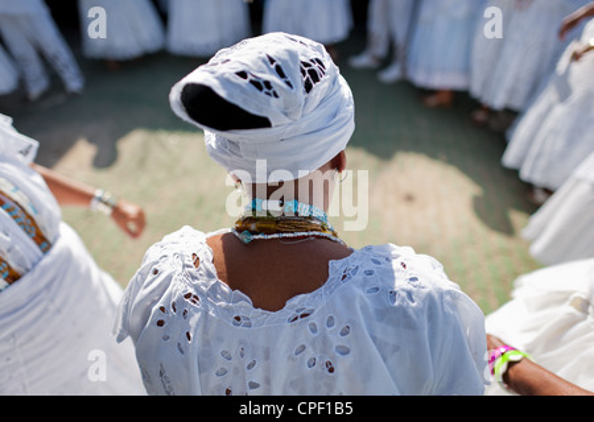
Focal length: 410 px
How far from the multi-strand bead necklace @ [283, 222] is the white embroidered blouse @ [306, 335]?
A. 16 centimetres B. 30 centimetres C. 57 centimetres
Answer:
A. 16 centimetres
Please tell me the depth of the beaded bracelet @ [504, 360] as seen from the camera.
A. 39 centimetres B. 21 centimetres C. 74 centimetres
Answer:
C. 74 centimetres
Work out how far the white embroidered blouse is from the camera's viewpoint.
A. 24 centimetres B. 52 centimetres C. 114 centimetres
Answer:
B. 52 centimetres
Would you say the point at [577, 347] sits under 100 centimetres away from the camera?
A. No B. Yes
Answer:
B. Yes
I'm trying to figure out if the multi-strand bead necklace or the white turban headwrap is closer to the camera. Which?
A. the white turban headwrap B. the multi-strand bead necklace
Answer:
A. the white turban headwrap
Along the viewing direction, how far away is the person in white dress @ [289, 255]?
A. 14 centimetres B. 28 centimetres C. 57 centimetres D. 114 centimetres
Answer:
C. 57 centimetres
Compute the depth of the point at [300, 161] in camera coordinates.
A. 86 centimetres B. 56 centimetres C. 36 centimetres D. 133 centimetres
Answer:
B. 56 centimetres
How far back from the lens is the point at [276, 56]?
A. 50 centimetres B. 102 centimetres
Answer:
A. 50 centimetres
